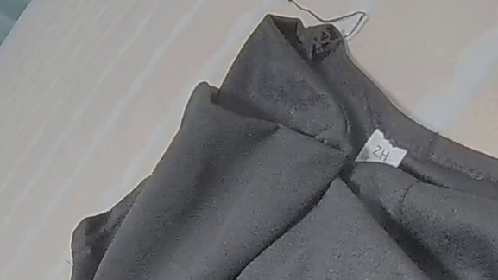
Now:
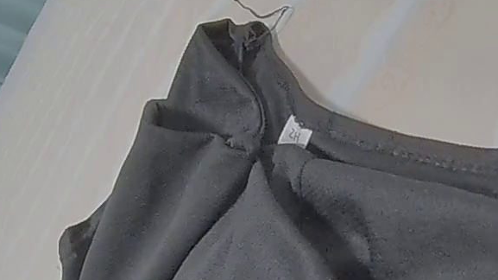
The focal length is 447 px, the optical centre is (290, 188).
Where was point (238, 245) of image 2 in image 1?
[323, 274]
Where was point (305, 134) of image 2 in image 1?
[397, 153]
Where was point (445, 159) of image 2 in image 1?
out of view
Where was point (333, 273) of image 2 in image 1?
out of view
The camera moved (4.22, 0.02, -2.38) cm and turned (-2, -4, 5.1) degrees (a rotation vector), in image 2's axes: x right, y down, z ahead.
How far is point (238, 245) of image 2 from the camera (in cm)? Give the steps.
Same point in image 1: (323, 274)
Lens distortion: small
Without the rotation = (323, 274) rotated by (2, 4, -5.1) degrees = (361, 254)
Shift in x = 361 - 238 = 123 px
Pixels from centre = 361 - 290 = 71 px
Depth = (focal length * move right - pixels from centre * move ahead) / shift = (447 * 4.22 - 71 * (-2.38)) / 123 = (1886.34 - (-168.98)) / 123 = 2055.32 / 123 = 16.7 cm
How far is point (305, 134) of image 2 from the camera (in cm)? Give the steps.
Same point in image 1: (397, 153)
Lens distortion: small
Without the rotation = (397, 153) rotated by (2, 4, -5.1) degrees = (427, 125)
Shift in x = 427 - 305 = 122 px
Pixels from centre = 427 - 290 = 137 px
Depth = (focal length * move right - pixels from centre * move ahead) / shift = (447 * 4.22 - 137 * (-2.38)) / 122 = (1886.34 - (-326.06)) / 122 = 2212.4 / 122 = 18.1 cm
